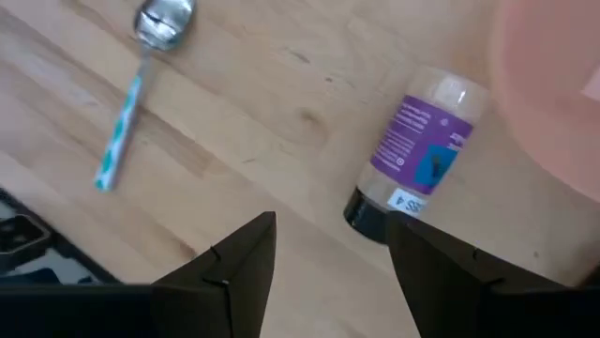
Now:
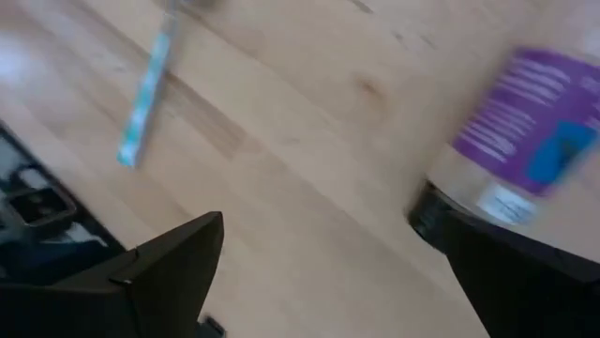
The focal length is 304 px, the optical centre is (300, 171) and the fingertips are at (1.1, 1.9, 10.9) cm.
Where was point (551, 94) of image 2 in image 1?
[423, 127]
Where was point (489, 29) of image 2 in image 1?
[390, 76]
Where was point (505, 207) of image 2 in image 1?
[406, 204]
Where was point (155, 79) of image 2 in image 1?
[129, 113]
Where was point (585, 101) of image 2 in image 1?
[444, 133]
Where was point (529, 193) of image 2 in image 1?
[420, 193]
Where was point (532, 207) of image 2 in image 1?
[423, 202]
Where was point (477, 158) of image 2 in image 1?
[385, 171]
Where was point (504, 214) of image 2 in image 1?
[406, 208]
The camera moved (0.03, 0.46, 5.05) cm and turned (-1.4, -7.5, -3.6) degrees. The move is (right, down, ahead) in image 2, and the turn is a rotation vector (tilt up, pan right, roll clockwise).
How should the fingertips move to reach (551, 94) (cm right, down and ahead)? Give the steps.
Same point in image 1: (423, 127)
Lens distortion: small
With the camera's turn undone = (423, 127) rotated by (1.4, 7.5, 3.6) degrees = (476, 126)
Shift in x = 476 − 551 = -75 px
Pixels from centre = 476 − 300 = 176 px
Depth = (focal length × move right − pixels from centre × move ahead) / shift = (304 × 0.03 − 176 × 5.05) / (-75) = (9.12 − 888.8) / (-75) = -879.68 / (-75) = 11.7 cm
Right of the camera = (x − centre x) × depth / focal length = (551 − 300) × 11.7 / 304 = 9.7 cm
Down from the camera = (y − centre y) × depth / focal length = (94 − 171) × 11.7 / 304 = -3.0 cm
From the fingertips = (right, down, depth) − fingertips = (9.7, -3.0, 11.7) − (1.1, 1.9, 10.9) = (8.6, -4.9, 0.8) cm
Would closing now pinch that exact spot? no
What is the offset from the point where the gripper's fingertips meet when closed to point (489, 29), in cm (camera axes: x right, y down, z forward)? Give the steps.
Same point in image 1: (390, 76)
Lens distortion: small
With the camera's turn undone = (390, 76) rotated by (1.4, 7.5, 3.6) degrees = (443, 70)
Shift in x = 443 − 489 = -46 px
Pixels from centre = 443 − 300 = 143 px
Depth = (focal length × move right − pixels from centre × move ahead) / shift = (304 × 0.03 − 143 × 5.05) / (-46) = (9.12 − 722.15) / (-46) = -713.03 / (-46) = 15.5 cm
Right of the camera ≈ 9.8 cm
Down from the camera ≈ -7.3 cm
From the fingertips = (right, down, depth) − fingertips = (9.8, -7.3, 15.5) − (1.1, 1.9, 10.9) = (8.7, -9.2, 4.6) cm
Would closing now pinch that exact spot? no
